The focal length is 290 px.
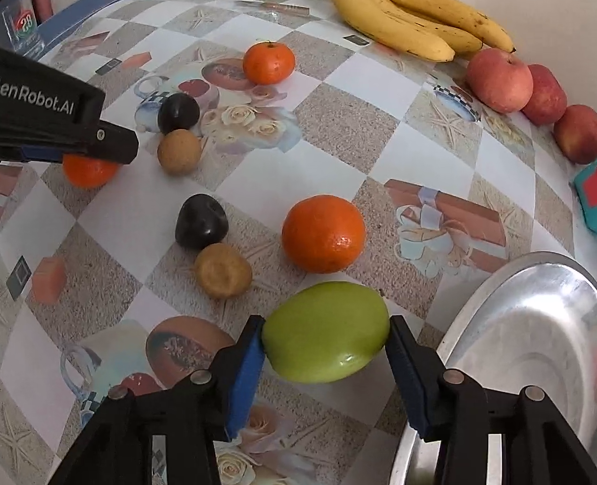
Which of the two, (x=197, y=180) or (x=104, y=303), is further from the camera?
(x=197, y=180)

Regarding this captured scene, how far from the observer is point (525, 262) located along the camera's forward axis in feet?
0.413

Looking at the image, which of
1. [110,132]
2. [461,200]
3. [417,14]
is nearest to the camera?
[110,132]

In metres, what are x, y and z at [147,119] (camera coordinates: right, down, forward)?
(-0.106, -0.085, 0.166)

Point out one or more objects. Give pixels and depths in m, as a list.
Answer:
- green apple (327, 339): 0.097 m
- steel bowl (546, 349): 0.132 m

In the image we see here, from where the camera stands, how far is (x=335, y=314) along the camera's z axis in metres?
0.100

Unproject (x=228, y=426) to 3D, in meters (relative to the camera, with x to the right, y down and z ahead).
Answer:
(-0.020, 0.049, 0.064)

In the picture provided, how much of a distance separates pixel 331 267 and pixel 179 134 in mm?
105

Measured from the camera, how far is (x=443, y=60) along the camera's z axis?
0.215 metres

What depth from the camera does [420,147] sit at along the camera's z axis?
17.7 centimetres

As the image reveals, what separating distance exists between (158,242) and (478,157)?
22.4 centimetres

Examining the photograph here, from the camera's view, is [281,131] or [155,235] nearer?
[155,235]

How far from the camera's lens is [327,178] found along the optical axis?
0.160 meters

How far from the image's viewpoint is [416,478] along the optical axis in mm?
100

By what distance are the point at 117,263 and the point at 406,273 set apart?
0.500 feet

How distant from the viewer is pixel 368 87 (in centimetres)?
19.5

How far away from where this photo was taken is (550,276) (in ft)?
0.438

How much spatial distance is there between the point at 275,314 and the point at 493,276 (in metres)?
0.104
